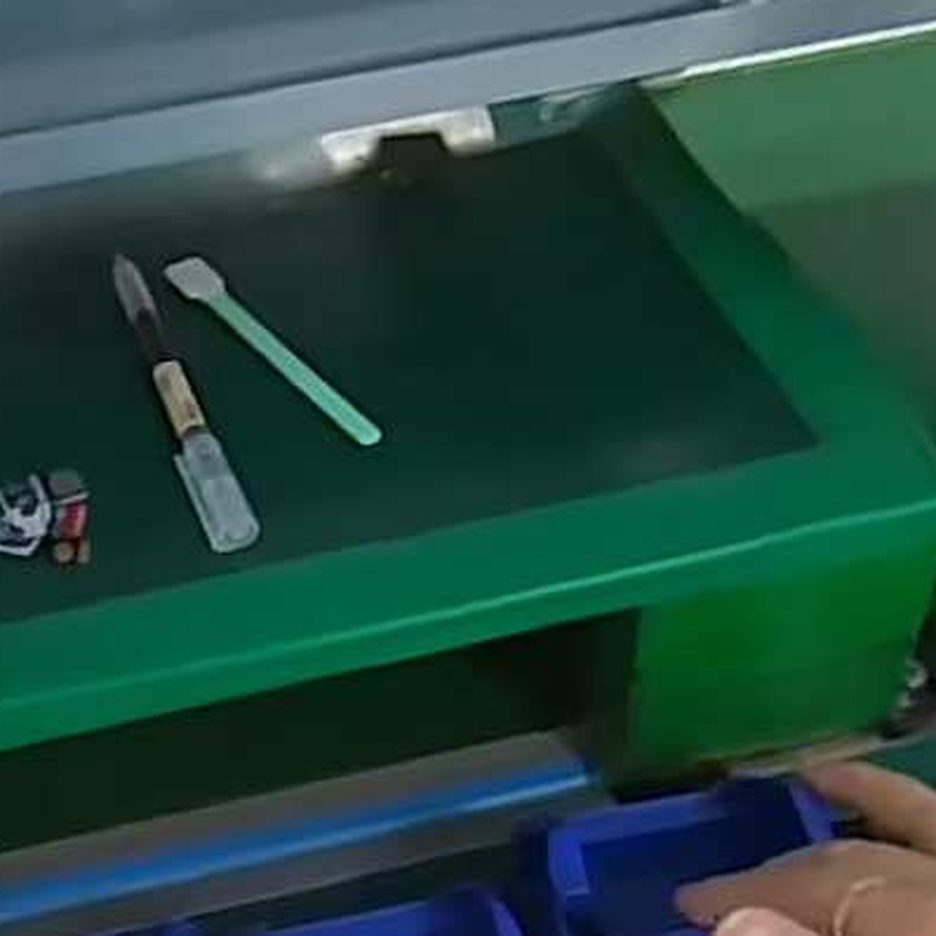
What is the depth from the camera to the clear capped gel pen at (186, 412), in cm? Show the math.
Edges: (113, 265), (245, 551)
Real size across the view ≈ 9.7 cm
Size in pixels = √((245 - 113)² + (551 - 265)²) = 315 px
Focal length ≈ 1410 px
Depth = focal length × real size / size in pixels = 1410 × 9.7 / 315 = 43.4 cm
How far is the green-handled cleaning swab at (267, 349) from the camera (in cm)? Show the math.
Edges: (175, 261), (370, 447)
Real size across the view ≈ 8.7 cm
Size in pixels = √((370 - 175)² + (447 - 261)²) = 269 px
Depth = focal length × real size / size in pixels = 1410 × 8.7 / 269 = 45.6 cm
